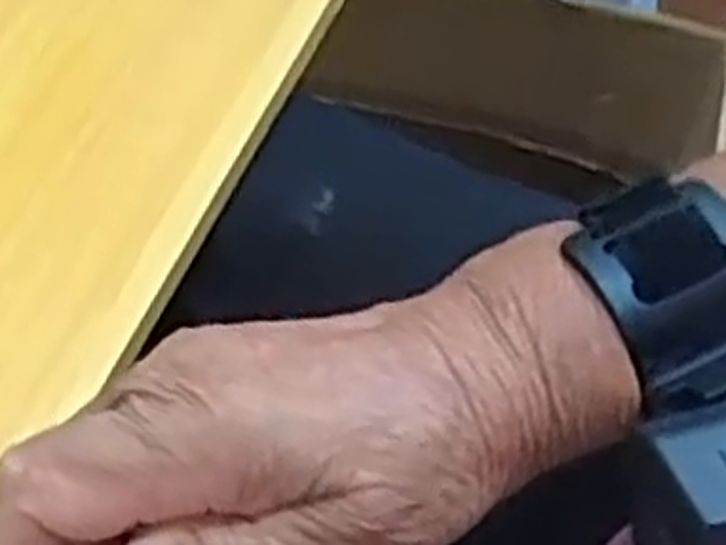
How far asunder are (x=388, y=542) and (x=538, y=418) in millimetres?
44

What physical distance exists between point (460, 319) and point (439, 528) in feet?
0.157

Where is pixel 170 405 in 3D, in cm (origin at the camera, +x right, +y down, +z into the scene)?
(-4.1, 2.8, 27.2)

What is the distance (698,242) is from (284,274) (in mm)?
173

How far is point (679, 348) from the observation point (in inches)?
12.03

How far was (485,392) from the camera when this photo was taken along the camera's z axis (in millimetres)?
294

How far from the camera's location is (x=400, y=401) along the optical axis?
0.286 meters

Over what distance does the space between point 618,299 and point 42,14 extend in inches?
10.37

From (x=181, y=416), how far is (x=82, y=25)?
246 millimetres

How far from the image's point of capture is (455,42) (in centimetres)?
89.1

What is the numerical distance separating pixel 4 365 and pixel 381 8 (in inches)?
20.72

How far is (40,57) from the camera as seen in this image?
1.529 feet

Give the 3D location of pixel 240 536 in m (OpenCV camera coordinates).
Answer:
(-0.026, 0.056, 0.275)

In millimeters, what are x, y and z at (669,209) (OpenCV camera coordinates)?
(69, -13, 313)

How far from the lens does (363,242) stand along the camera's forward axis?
17.87 inches

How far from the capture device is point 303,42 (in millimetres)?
469

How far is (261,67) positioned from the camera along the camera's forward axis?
46.7cm

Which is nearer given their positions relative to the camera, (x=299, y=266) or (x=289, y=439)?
(x=289, y=439)

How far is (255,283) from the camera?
0.446 m
